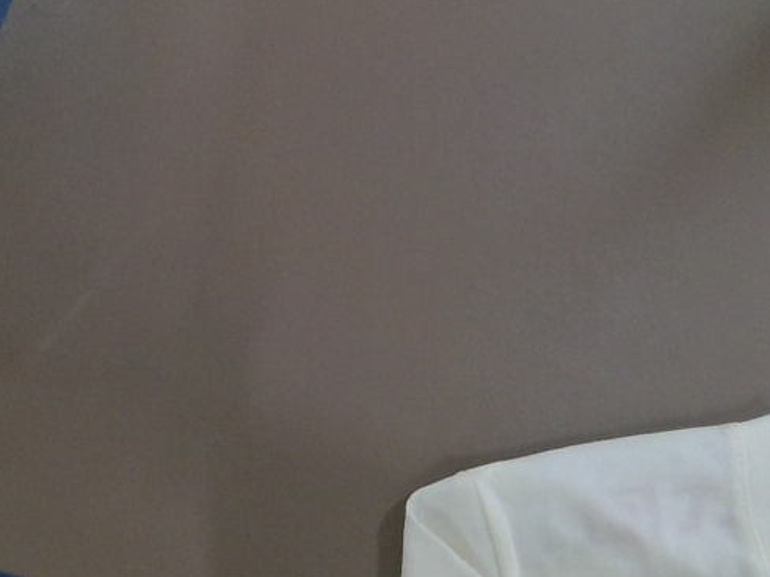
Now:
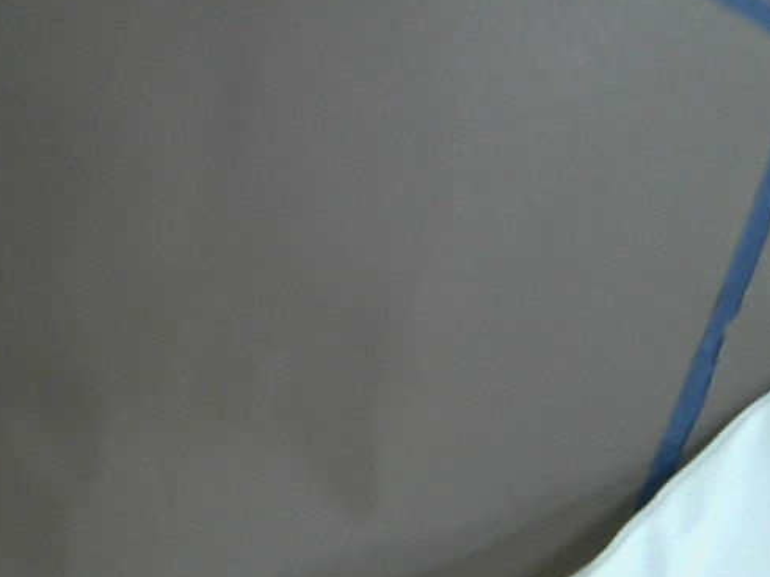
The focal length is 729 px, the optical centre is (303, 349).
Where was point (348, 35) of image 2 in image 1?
out of view
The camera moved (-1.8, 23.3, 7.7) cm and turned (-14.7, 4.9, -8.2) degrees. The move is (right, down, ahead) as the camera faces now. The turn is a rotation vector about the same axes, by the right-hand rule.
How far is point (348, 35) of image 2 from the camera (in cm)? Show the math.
Match in image 1: out of view, so can't triangulate
Depth ~ 19.6 cm
